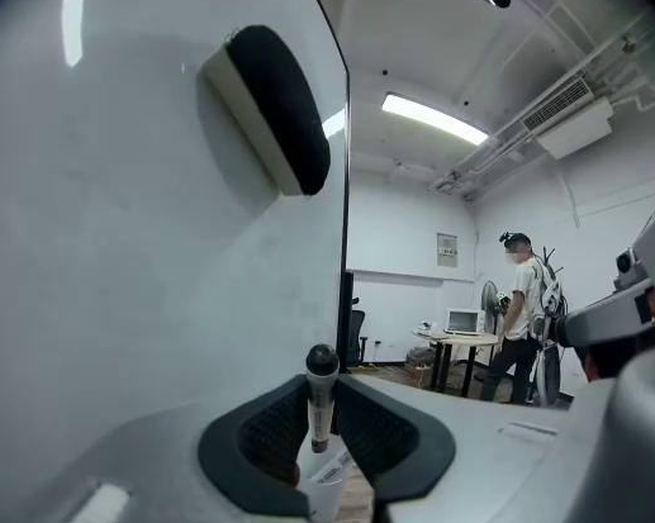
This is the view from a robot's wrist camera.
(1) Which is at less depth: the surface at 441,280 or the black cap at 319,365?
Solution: The black cap at 319,365.
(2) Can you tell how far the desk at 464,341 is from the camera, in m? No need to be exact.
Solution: 1.53 meters.
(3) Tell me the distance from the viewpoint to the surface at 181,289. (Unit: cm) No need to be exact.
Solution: 8 centimeters.
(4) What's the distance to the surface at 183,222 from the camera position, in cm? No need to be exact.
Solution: 8 centimeters.
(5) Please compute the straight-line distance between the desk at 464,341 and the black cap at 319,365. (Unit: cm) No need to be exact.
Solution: 208 centimeters.
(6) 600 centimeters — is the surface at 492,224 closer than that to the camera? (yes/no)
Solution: Yes.
